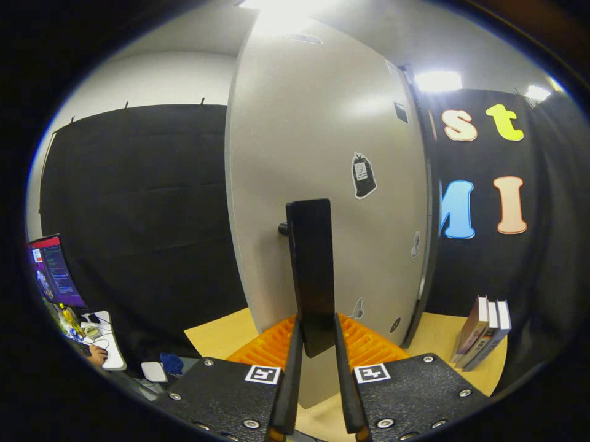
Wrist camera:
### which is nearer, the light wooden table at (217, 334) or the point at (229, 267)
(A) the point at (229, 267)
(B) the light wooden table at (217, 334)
B

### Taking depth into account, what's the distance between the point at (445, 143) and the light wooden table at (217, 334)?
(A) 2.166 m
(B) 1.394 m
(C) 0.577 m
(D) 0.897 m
B

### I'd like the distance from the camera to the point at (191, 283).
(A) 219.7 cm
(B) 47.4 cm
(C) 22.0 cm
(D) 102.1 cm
D

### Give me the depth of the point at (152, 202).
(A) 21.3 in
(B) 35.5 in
B

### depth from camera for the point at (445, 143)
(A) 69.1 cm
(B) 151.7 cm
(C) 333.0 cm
A

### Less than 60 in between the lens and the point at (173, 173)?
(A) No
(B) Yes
B

